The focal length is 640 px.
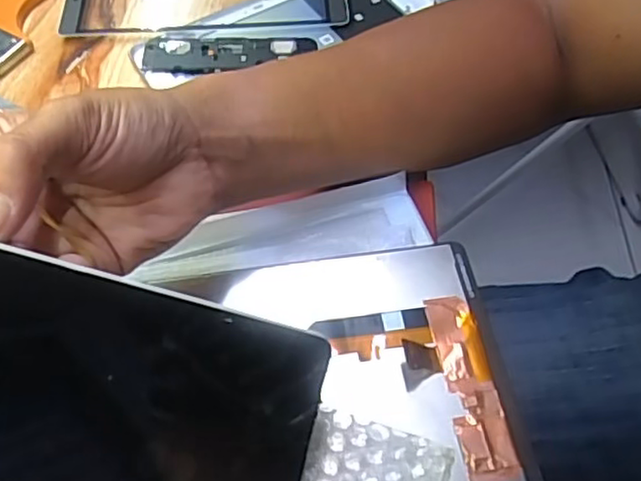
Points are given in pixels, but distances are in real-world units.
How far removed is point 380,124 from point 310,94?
0.133ft

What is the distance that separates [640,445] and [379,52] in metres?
0.319

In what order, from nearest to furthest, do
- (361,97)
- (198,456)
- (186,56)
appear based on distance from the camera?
(198,456) < (361,97) < (186,56)

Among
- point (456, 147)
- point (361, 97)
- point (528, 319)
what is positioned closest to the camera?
point (361, 97)

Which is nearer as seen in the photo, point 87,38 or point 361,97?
point 361,97

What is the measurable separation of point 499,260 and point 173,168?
3.342 ft

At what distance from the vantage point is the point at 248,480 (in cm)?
23.4

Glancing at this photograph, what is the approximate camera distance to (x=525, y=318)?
0.465 m

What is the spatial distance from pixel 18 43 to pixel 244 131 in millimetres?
238

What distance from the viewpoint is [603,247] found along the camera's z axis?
118.9 centimetres

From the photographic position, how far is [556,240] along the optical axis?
1.191 metres

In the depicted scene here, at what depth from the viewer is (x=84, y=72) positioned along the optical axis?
1.355 ft

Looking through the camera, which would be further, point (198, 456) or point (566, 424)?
point (566, 424)

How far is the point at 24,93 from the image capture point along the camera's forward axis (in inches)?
15.80

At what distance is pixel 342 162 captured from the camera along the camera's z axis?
0.316m

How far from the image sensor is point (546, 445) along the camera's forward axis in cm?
44.7

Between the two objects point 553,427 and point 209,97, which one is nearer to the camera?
point 209,97

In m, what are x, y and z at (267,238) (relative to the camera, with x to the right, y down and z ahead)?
(-0.028, -0.002, 0.335)

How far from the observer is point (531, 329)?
1.506ft

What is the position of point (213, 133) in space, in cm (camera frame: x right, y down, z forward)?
(-4.6, -4.6, 26.7)

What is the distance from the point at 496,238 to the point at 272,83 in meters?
0.968

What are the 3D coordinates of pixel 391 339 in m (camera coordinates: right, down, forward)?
(0.031, 0.044, 0.302)
